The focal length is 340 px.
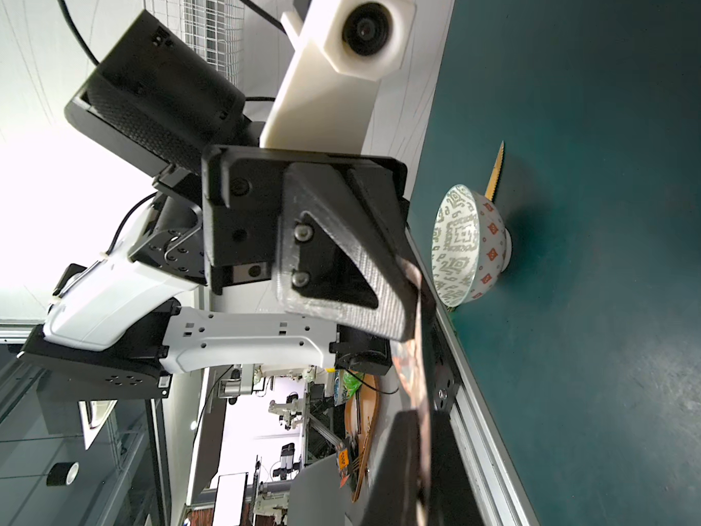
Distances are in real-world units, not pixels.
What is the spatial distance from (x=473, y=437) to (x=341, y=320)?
298mm

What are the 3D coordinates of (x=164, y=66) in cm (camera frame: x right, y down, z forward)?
(-9.4, -9.5, 19.2)

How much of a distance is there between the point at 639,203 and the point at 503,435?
0.741 ft

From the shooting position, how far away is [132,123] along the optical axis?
0.199 m

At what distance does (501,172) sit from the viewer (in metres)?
0.346

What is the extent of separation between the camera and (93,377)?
16.34 inches

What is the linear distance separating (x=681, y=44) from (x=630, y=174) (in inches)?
2.94

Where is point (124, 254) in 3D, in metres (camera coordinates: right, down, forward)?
(-0.179, -0.008, 0.316)

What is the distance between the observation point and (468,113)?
0.436 metres

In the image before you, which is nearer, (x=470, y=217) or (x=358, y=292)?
(x=358, y=292)

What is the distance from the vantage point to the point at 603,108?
0.722 ft

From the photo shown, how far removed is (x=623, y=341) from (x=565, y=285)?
2.33 inches

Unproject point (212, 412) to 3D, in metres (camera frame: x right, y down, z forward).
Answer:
(-0.335, 0.346, 0.969)

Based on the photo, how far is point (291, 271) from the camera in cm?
15.5

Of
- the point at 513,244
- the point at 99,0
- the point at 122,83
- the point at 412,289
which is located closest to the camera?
the point at 412,289

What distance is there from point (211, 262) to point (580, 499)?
273mm

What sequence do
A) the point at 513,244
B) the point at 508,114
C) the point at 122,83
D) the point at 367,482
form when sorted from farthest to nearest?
the point at 367,482
the point at 508,114
the point at 513,244
the point at 122,83

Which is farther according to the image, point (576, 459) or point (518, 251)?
point (518, 251)

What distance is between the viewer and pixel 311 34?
0.132m

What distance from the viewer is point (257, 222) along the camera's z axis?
0.161m

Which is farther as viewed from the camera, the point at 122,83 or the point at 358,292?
the point at 122,83

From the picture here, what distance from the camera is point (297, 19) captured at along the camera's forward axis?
15.3cm
